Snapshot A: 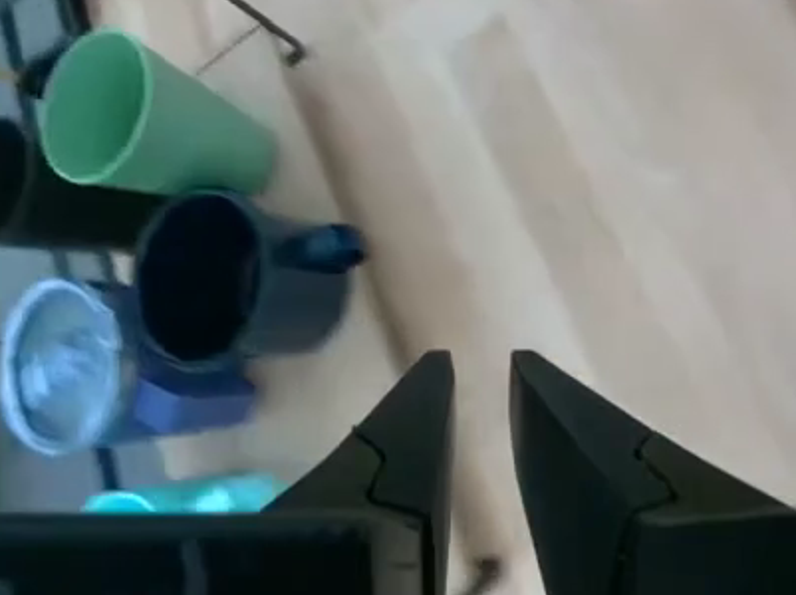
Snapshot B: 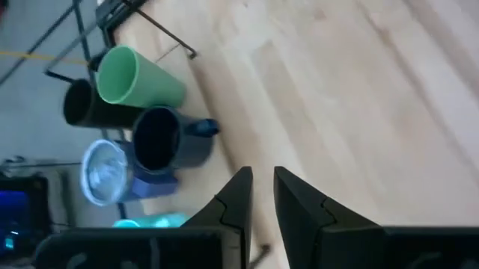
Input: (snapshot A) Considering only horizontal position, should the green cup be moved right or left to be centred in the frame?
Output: Right
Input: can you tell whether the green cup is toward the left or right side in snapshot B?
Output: Left
